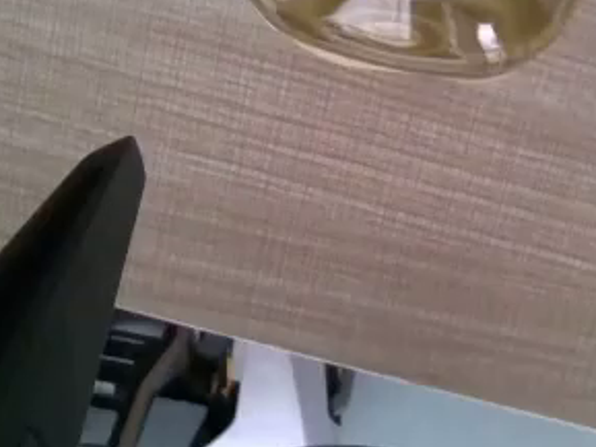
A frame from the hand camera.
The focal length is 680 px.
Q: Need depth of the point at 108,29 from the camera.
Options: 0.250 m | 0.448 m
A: 0.250 m
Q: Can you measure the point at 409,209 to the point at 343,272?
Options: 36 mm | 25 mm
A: 36 mm
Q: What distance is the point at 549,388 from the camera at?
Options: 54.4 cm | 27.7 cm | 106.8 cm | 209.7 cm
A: 27.7 cm
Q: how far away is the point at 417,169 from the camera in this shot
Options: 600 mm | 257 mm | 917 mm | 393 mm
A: 257 mm
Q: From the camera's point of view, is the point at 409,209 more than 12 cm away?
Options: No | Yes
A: Yes
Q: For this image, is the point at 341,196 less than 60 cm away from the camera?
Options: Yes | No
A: Yes
